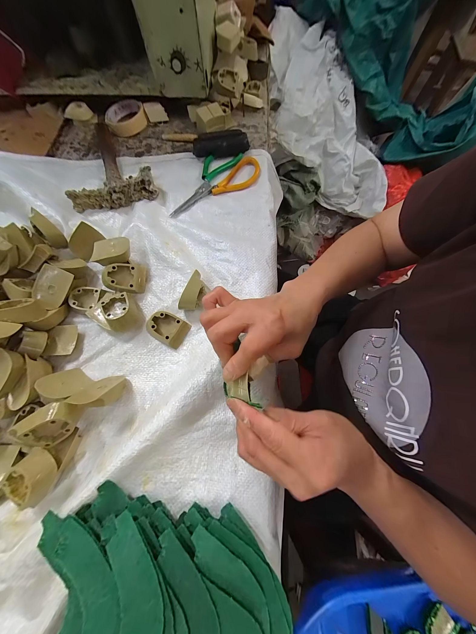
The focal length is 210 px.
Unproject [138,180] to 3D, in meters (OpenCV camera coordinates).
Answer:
(-0.172, -0.236, 0.370)

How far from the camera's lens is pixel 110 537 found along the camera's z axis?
0.194 metres

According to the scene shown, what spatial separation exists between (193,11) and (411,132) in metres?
1.095

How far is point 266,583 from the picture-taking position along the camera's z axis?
191mm

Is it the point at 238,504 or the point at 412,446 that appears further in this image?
the point at 238,504

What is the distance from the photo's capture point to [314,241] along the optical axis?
1020 mm

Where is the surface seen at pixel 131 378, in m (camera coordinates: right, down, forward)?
(-0.139, 0.080, 0.281)

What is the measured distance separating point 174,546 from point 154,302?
0.269 metres

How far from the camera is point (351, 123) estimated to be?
36.15 inches

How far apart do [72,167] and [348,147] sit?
3.375 ft

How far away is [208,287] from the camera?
0.325m

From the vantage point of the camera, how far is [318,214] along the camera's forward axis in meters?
1.014

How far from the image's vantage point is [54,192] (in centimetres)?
39.3

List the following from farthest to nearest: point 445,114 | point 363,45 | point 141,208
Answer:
point 445,114, point 363,45, point 141,208

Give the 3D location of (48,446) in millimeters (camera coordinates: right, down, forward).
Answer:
(-203, 139, 229)

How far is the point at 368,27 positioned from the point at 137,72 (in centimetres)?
104.2

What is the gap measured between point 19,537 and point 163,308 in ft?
0.922

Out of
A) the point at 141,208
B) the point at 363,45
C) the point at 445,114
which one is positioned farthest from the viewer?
the point at 445,114

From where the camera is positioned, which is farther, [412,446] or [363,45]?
[363,45]

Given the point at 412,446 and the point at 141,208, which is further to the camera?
the point at 141,208

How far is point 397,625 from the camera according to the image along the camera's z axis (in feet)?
1.168

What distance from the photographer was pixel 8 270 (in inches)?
12.01

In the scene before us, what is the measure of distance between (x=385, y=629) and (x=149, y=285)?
677 mm
